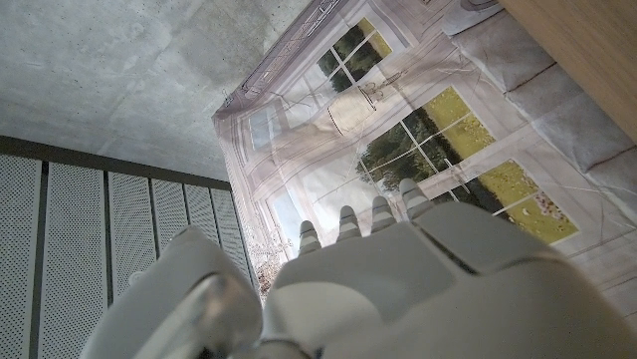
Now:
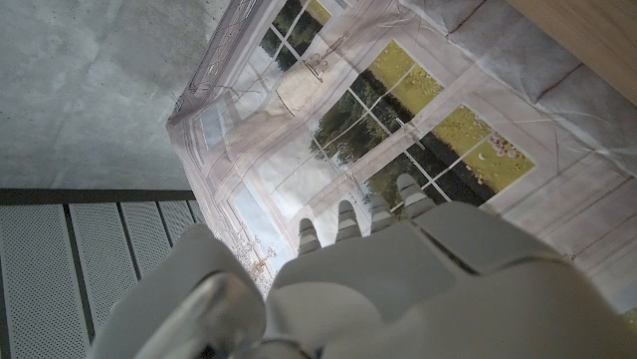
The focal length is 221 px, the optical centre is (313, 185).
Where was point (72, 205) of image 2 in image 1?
[111, 173]
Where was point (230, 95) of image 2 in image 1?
[281, 102]
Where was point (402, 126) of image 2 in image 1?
[450, 167]
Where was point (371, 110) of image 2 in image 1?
[420, 146]
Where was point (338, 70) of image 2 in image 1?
[393, 102]
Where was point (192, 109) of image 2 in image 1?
[240, 107]
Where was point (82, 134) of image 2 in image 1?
[136, 111]
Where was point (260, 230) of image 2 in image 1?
[294, 235]
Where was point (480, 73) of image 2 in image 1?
[533, 133]
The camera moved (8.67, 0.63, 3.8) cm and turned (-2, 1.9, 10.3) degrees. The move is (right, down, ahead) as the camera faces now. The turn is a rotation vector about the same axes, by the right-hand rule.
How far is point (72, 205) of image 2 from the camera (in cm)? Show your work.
In image 1: (111, 173)
Lens distortion: small
With the camera's turn undone = (111, 173) rotated by (2, -1.9, -10.3) degrees = (98, 203)
Disparity in x = 98 - 72 = 26 px
Pixels from centre = 98 - 313 = -215 px
Depth = (focal length * move right - pixels from centre * move ahead) / disparity = (221 * 8.67 - (-215) * 3.8) / 26 = (1916.07 - (-817)) / 26 = 2733.07 / 26 = 105.1 cm
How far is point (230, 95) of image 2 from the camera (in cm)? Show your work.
In image 1: (281, 102)
Lens distortion: small, but non-square pixels can throw off triangulation
Depth by eye ~ 74.4 cm
